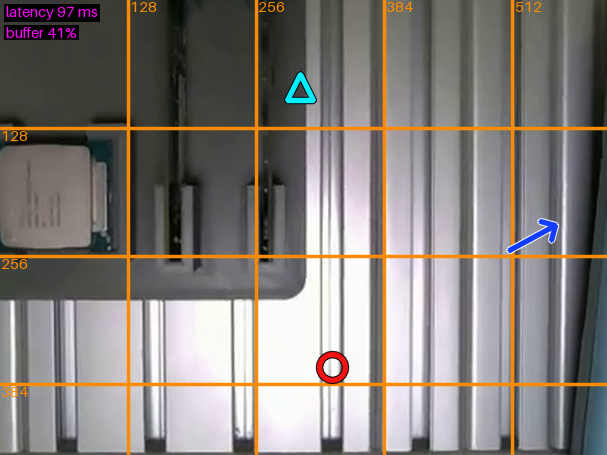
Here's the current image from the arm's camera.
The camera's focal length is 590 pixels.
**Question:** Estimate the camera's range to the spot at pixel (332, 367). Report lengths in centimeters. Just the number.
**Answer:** 27.1

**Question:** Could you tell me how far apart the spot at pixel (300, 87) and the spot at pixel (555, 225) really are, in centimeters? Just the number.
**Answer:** 13.0

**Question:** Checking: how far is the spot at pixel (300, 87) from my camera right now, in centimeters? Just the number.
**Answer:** 25.2

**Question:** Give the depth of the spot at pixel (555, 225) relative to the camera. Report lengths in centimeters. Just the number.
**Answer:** 26.8

